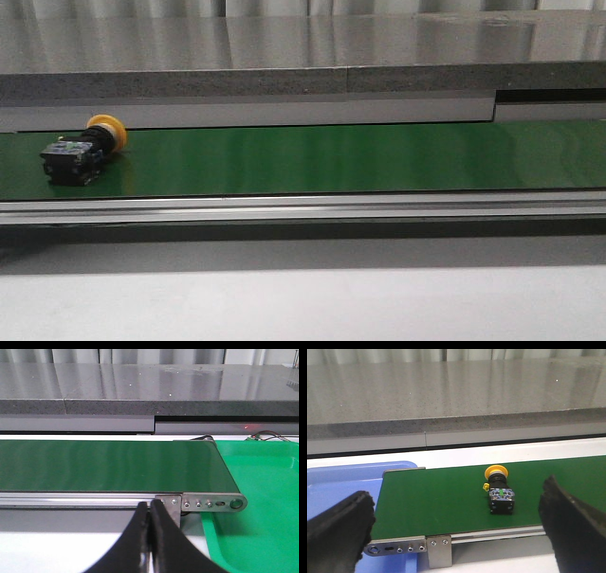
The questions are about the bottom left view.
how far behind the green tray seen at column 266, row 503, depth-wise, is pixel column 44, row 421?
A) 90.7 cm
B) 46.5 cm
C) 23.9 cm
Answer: C
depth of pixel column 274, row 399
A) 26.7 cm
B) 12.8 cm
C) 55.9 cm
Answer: C
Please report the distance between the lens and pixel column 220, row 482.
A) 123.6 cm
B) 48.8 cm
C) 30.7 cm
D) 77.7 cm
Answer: C
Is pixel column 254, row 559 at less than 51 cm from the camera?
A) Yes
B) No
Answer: A
